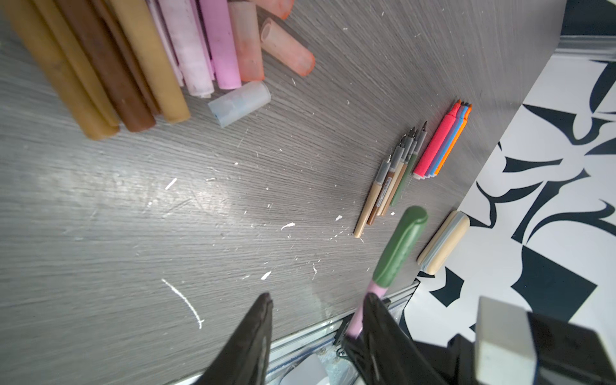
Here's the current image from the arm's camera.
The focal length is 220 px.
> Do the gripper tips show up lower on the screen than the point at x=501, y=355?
No.
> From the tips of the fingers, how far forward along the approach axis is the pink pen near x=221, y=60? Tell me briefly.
The pink pen near x=221, y=60: 2.8 inches.
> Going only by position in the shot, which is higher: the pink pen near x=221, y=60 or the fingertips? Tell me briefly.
The pink pen near x=221, y=60 is higher in the shot.
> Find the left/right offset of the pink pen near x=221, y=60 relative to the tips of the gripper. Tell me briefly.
It's 2.0 inches to the left.
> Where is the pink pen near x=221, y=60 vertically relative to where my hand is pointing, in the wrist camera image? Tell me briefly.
Nudge it 3.6 inches up.
